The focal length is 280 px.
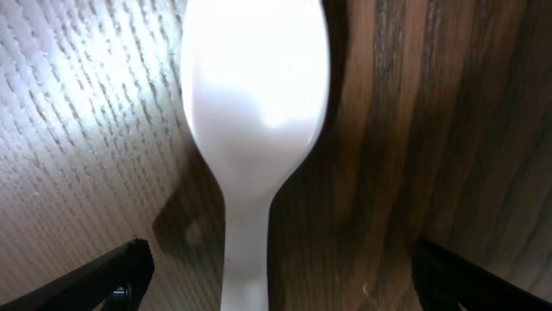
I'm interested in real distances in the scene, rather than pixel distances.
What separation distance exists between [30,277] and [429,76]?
0.17m

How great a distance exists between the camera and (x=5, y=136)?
83 mm

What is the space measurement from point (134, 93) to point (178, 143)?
17 millimetres

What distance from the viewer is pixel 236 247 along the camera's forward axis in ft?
0.32

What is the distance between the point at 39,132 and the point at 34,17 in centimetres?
3.3

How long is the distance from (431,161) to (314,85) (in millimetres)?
41

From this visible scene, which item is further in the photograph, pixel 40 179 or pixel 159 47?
pixel 40 179

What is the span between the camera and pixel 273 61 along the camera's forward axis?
61 mm

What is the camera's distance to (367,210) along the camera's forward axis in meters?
0.09

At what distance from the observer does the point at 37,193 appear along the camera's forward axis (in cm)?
9.4

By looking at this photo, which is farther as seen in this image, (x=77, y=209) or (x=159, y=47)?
(x=77, y=209)

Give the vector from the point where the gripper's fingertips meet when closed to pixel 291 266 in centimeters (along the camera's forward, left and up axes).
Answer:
(0.9, -0.6, -0.7)

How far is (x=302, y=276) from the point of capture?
10.6cm

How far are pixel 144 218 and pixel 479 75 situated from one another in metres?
0.11

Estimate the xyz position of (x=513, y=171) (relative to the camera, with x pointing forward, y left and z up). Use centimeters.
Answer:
(7.8, -6.6, -0.4)

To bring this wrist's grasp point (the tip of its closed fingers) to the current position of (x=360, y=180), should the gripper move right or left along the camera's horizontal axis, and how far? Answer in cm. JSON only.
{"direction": "right", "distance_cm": 2.5}

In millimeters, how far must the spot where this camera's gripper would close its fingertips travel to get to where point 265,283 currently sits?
19

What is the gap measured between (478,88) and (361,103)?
0.090 feet

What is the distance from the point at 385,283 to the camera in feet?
0.35

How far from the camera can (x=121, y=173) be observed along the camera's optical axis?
8.7cm

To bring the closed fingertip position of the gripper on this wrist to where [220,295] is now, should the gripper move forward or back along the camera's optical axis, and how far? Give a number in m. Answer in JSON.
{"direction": "forward", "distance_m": 0.021}

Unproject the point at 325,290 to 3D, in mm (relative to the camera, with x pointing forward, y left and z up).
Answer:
(110, -19, -53)

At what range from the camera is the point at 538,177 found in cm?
7.8

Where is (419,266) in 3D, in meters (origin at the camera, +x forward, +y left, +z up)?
(0.091, -0.046, -0.036)
